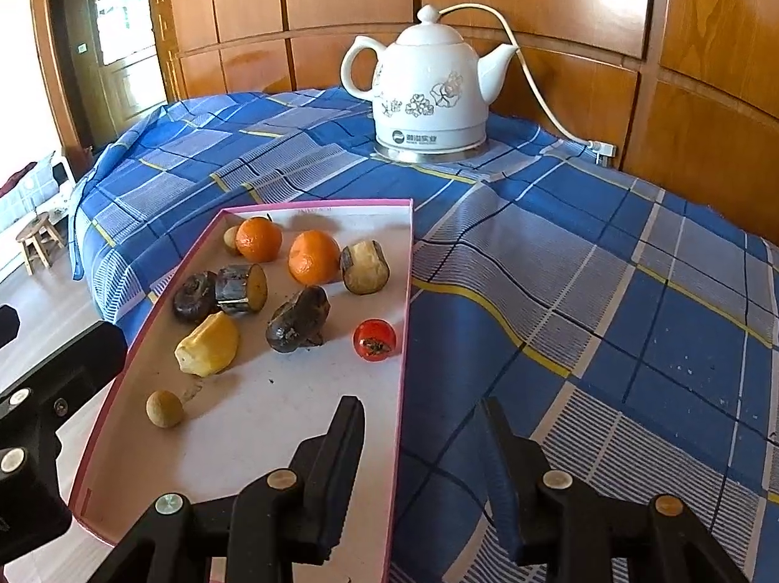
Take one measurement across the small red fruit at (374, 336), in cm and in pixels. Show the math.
Real size ~ 2.6 cm
Opposite edges: (374, 319), (374, 361)
Apparent size = 361 - 319 = 42 px
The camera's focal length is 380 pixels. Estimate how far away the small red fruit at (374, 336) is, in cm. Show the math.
Distance from the camera = focal length * real size / apparent size = 380 * 2.6 / 42 = 23.5 cm
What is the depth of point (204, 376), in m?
0.223
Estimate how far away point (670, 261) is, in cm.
32.0
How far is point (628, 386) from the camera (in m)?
0.226
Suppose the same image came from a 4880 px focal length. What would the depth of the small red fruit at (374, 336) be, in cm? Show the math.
Distance from the camera = focal length * real size / apparent size = 4880 * 2.6 / 42 = 302.1 cm
